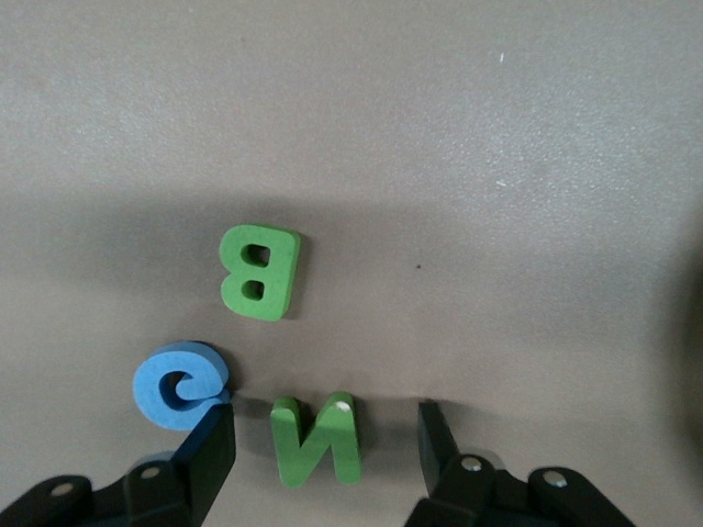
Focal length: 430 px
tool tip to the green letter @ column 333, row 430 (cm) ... 1.7
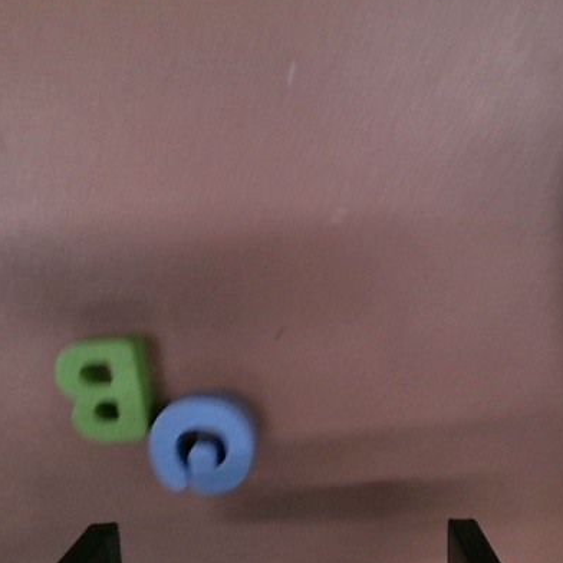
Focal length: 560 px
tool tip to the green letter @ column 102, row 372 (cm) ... 7.2
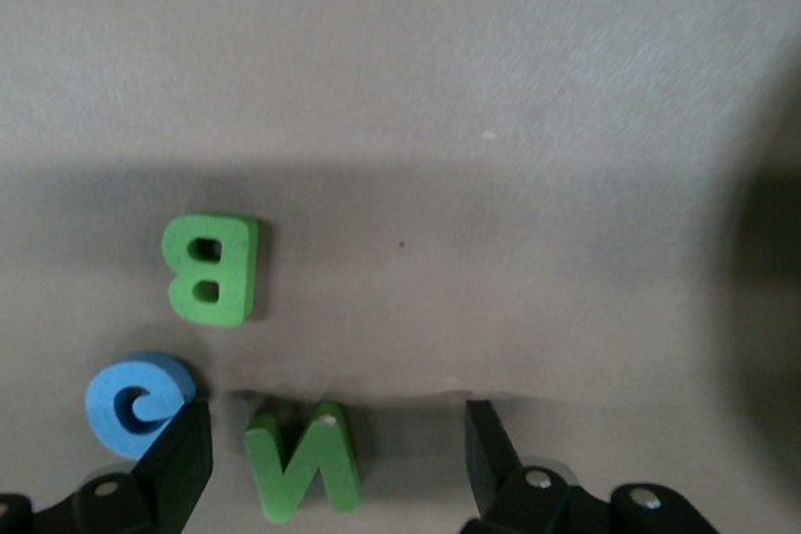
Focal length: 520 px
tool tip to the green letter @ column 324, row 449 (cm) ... 1.4
